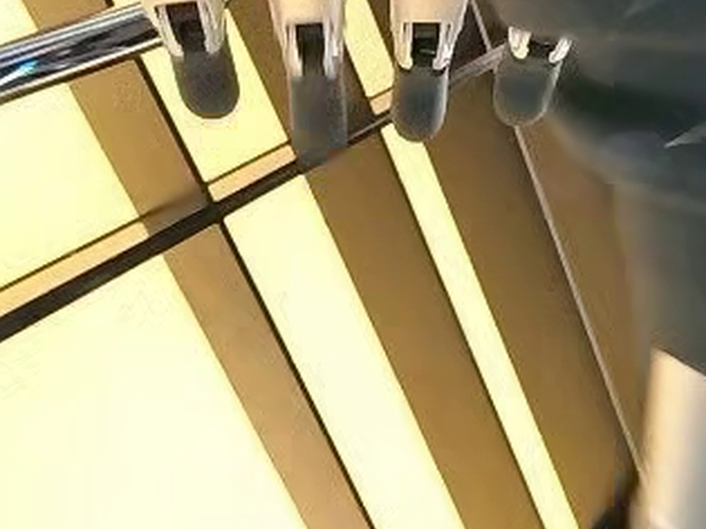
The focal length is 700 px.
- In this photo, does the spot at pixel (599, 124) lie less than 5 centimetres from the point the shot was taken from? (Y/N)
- N
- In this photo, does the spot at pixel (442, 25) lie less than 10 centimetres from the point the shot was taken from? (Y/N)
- N
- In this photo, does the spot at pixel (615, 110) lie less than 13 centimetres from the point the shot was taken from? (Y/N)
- Y
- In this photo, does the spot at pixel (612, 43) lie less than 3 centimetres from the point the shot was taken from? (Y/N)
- N
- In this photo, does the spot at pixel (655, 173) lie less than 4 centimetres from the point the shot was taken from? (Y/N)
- N
